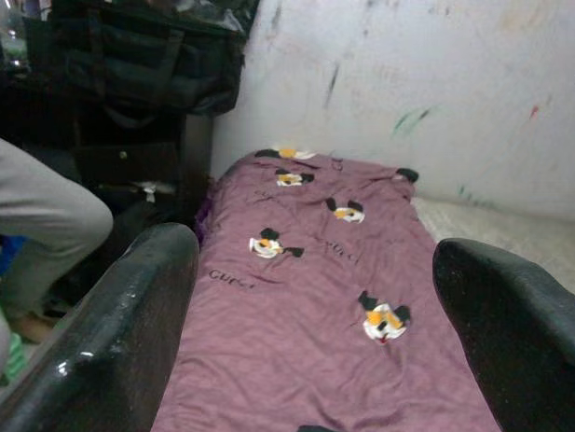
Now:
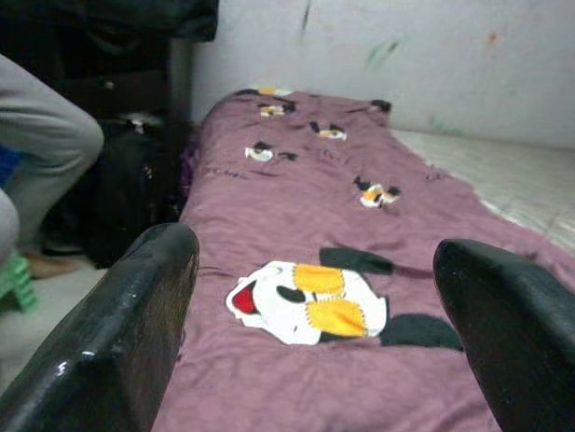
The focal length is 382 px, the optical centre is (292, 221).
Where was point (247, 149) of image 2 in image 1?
[252, 240]
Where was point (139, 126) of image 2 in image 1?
[150, 194]
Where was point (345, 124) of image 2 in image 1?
[365, 198]
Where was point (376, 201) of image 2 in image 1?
[380, 329]
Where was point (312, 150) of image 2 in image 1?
[322, 242]
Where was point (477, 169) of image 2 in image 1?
hidden
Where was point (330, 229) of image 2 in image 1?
[318, 382]
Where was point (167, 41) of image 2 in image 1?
[182, 116]
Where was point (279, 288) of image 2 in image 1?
out of view
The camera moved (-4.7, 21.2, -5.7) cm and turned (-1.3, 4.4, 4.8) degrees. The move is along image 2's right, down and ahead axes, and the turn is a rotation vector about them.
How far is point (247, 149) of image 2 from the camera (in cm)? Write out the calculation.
Match in image 1: (252, 240)
Lens distortion: small
Corrected for the turn = (252, 240) rotated by (1.3, -4.4, -4.8) degrees = (224, 236)
Shift in y = 236 − 149 = 87 px
Pixels from centre = 236 − 221 = 15 px
Depth = (focal length × move down − pixels from centre × move ahead) ÷ shift = (382 × 21.2 − 15 × (-5.7)) ÷ 87 = (8098.4 − (-85.5)) ÷ 87 = 8183.9 ÷ 87 = 94.1 cm
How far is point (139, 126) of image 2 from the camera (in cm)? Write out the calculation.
Match in image 1: (150, 194)
Lens distortion: small
Corrected for the turn = (150, 194) rotated by (1.3, -4.4, -4.8) degrees = (113, 198)
Shift in y = 198 − 126 = 72 px
Pixels from centre = 198 − 221 = -23 px
Depth = (focal length × move down − pixels from centre × move ahead) ÷ shift = (382 × 21.2 − (-23) × (-5.7)) ÷ 72 = (8098.4 − 131.1) ÷ 72 = 7967.3 ÷ 72 = 110.7 cm
